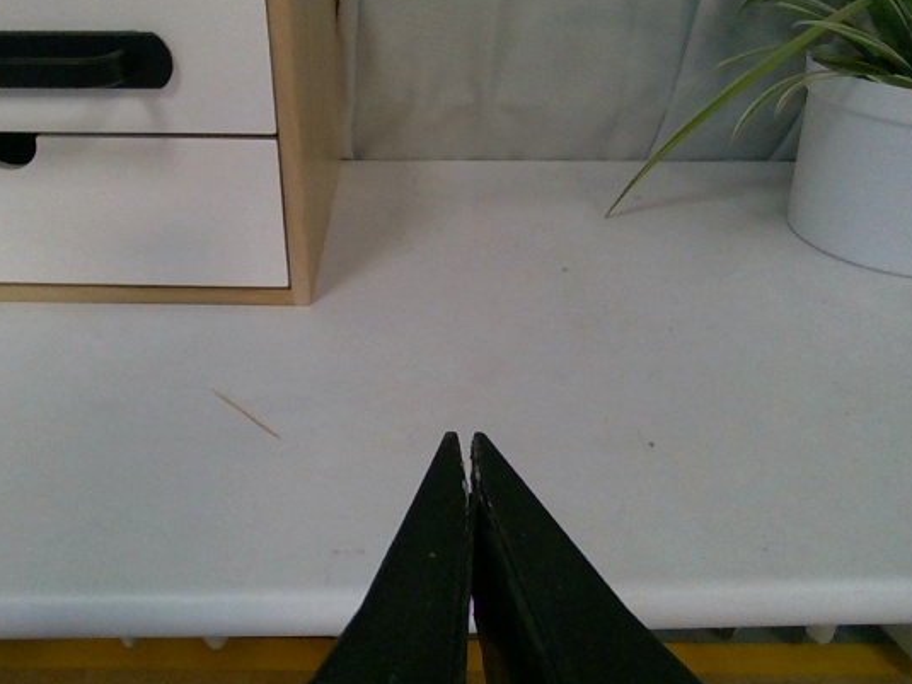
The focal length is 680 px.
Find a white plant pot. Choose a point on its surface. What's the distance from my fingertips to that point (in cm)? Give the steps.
Where the fingertips would meet: at (446, 449), depth ≈ 10.0 cm
White plant pot: at (863, 195), depth ≈ 47.0 cm
Ahead = object depth − fingertip depth = 47.0 − 10.0 = 37.0 cm
Right of the fingertips ≈ 32.1 cm
Down from the fingertips ≈ -9.3 cm
Straight-line distance = √(ahead² + right² + down²) = √(37.0² + 32.1² + (-9.3)²) = 49.9 cm
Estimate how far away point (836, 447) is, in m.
0.338
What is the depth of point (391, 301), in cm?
45.3
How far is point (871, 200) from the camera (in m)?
0.467
